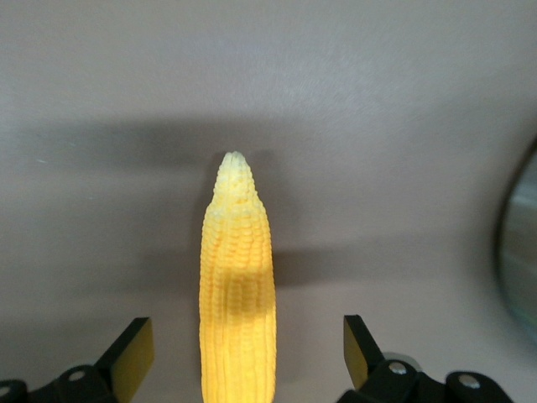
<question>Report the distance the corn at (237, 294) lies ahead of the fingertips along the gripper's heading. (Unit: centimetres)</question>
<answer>1.6 cm.</answer>
